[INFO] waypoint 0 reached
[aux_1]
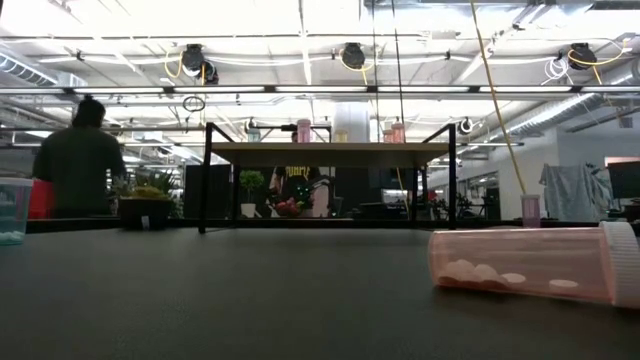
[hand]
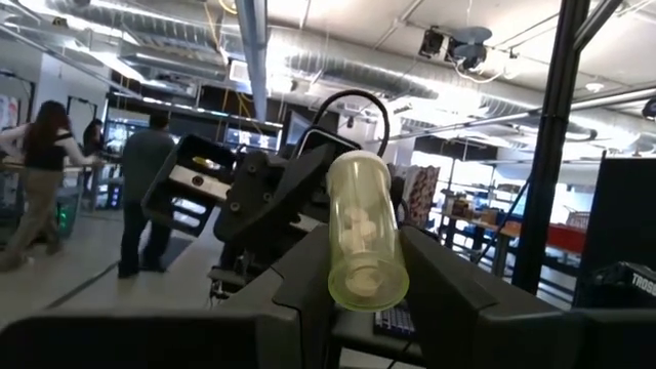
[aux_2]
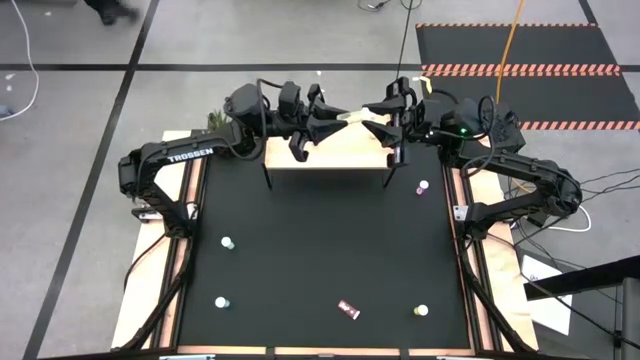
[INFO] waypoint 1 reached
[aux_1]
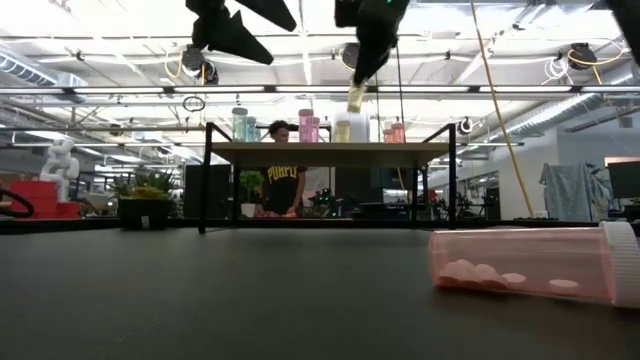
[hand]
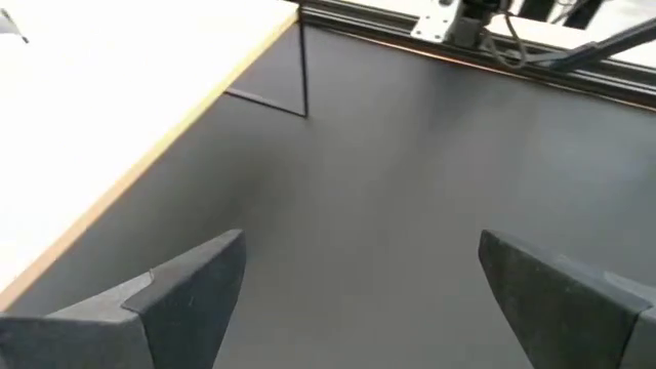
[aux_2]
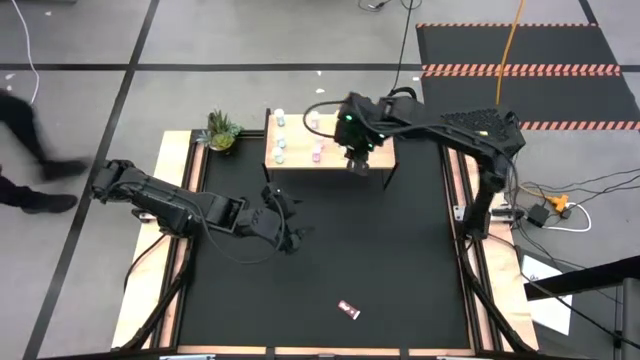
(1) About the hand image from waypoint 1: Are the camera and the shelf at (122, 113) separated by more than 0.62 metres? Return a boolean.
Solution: false
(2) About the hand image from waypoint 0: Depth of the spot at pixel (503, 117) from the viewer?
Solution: ~4.44 metres
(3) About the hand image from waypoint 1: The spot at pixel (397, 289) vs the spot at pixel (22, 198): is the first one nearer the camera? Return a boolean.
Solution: false
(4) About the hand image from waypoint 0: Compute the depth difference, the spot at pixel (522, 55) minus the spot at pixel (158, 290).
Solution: ~0.70 metres
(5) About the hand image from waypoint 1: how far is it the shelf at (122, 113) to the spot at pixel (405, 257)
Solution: ~0.28 metres
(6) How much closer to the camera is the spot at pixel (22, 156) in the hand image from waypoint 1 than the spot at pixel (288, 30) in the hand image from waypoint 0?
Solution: 3.69 metres
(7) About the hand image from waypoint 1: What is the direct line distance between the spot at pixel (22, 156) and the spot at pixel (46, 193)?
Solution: ~0.05 metres
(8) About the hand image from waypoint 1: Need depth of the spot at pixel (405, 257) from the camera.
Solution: ~0.33 metres
